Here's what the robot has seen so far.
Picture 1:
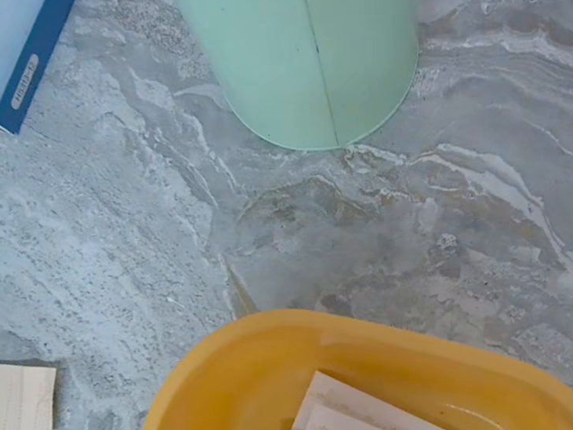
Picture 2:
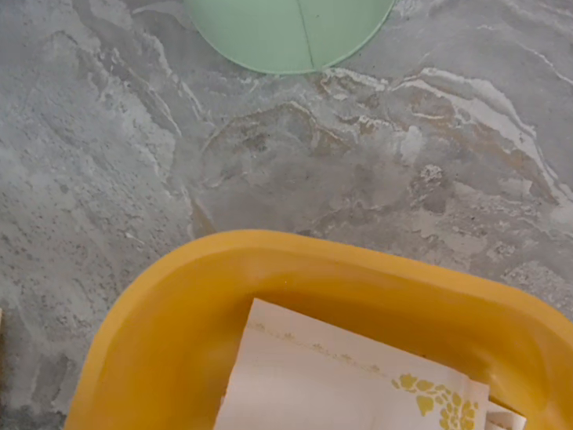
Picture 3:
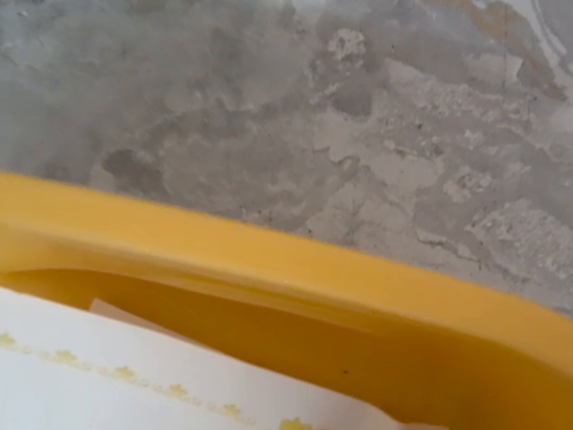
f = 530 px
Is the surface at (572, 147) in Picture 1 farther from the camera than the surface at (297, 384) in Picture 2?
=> yep
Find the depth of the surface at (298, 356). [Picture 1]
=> 21 cm
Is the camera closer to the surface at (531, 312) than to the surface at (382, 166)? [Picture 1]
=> yep
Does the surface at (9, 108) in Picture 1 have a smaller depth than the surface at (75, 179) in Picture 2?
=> nope
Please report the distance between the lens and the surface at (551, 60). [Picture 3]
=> 13 cm
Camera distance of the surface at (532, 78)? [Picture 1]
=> 26 cm
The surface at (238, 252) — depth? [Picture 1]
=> 27 cm
